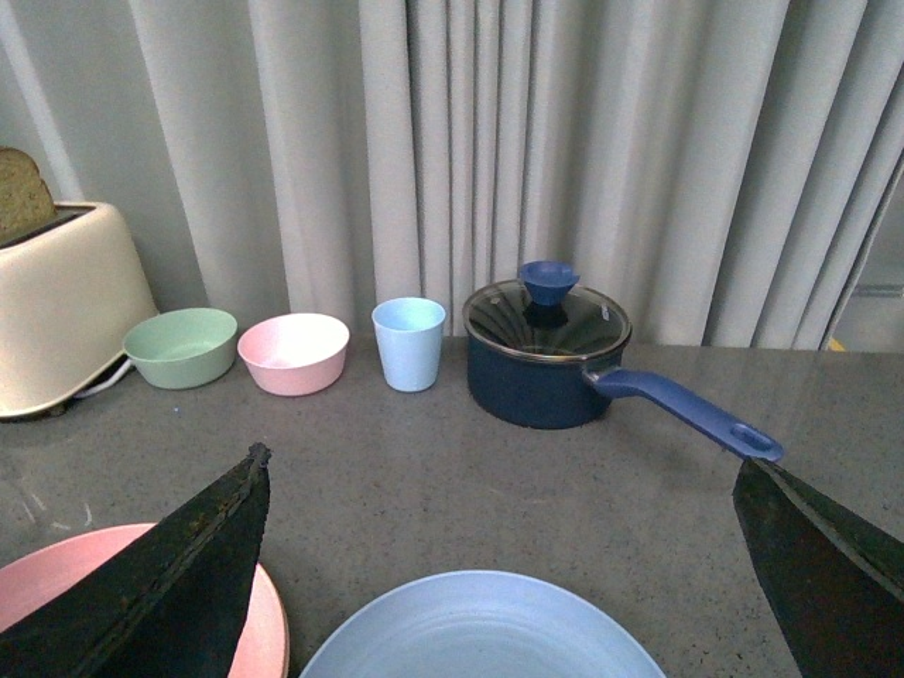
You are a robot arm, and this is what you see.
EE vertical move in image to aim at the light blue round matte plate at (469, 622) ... Down
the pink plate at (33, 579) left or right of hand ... Left
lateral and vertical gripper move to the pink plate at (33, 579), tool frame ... Left 0.29 meters, then down 0.25 meters
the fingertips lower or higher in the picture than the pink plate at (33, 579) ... Higher
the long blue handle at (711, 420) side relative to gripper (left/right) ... Right
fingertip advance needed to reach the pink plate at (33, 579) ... 0.17 meters
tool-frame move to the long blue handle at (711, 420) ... Right 0.19 meters, then down 0.19 meters, then forward 0.26 meters
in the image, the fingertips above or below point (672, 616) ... Above
